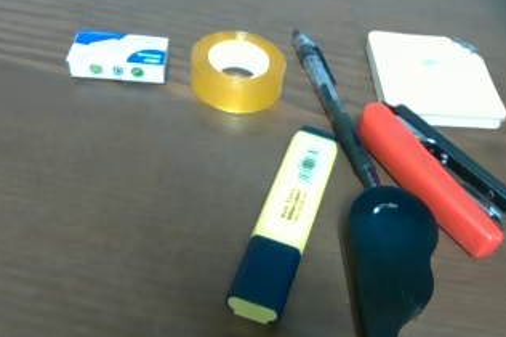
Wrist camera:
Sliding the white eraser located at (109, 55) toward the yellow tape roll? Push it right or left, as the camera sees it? Right.
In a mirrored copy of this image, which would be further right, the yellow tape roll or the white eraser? The white eraser.
